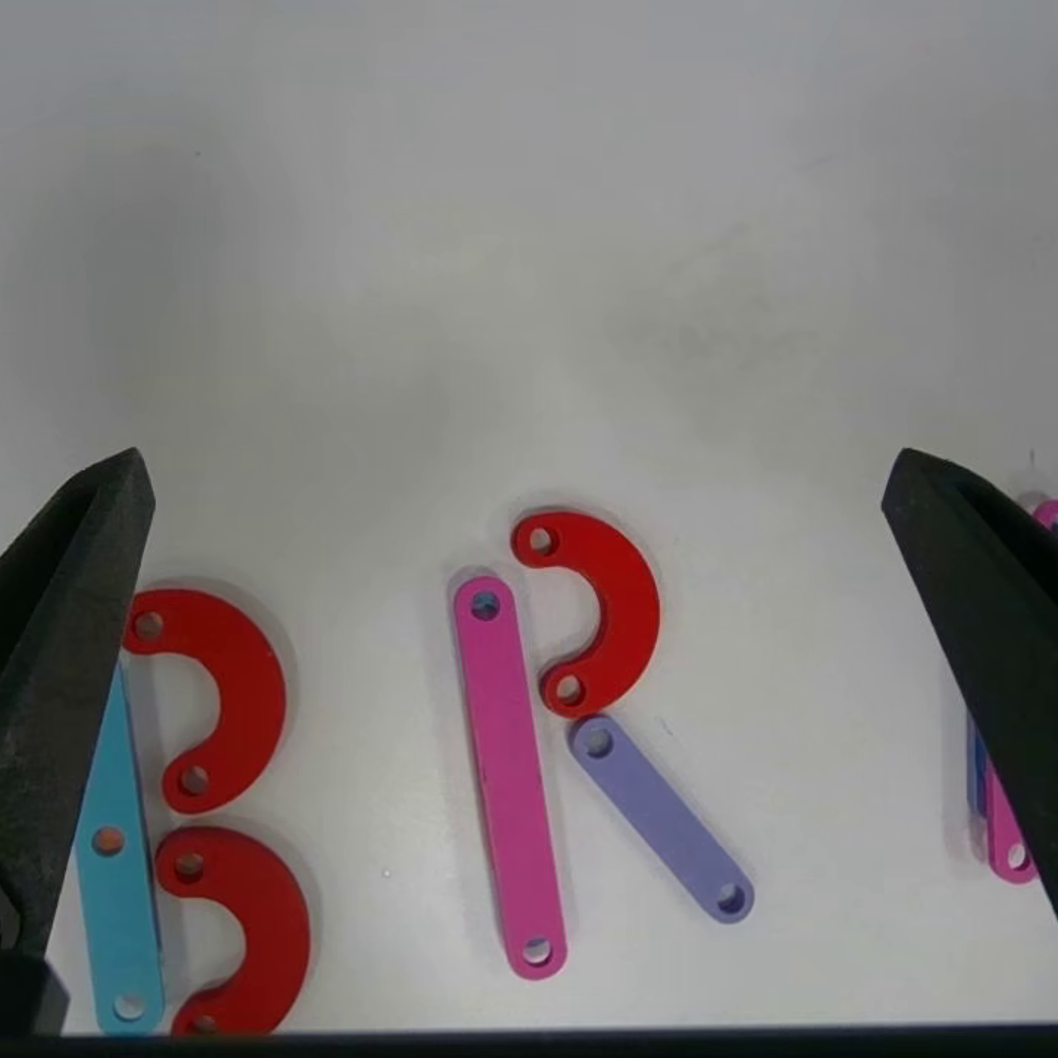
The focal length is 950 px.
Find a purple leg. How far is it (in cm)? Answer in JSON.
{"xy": [663, 817], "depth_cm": 31.8}
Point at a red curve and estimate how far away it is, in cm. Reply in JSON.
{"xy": [614, 610], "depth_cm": 31.7}
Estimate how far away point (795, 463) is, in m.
0.33
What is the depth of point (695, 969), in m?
0.32
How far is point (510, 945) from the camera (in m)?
0.31
